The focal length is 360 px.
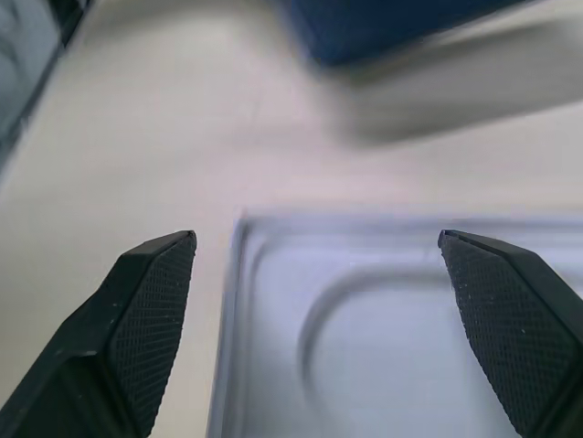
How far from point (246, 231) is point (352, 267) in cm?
4.6

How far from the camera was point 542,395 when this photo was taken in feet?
0.205

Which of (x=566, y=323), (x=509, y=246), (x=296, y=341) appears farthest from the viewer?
(x=296, y=341)

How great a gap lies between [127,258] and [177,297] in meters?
0.018

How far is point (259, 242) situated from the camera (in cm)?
14.8

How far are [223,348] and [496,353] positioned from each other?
0.081m

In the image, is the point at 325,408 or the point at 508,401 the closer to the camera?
the point at 508,401

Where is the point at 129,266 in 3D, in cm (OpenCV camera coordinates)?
(-3.3, 1.0, 7.2)

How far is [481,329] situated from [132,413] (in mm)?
74

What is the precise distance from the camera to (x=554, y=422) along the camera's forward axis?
0.061 meters

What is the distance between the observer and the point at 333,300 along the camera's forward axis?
0.132 meters

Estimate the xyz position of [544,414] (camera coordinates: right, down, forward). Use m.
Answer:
(0.043, 0.034, 0.062)

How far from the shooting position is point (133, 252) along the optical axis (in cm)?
7.7

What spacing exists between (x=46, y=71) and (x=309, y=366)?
234mm

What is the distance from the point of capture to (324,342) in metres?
0.123

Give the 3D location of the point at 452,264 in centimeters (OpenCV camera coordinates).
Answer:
(4.4, 1.3, 9.9)

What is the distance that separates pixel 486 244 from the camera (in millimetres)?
84

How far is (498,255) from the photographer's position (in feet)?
0.255

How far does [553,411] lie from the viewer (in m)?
0.061

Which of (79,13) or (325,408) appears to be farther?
(79,13)

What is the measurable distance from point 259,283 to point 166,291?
0.195 feet

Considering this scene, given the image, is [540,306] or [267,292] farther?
[267,292]

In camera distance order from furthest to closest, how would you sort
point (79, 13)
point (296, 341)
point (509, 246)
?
point (79, 13)
point (296, 341)
point (509, 246)
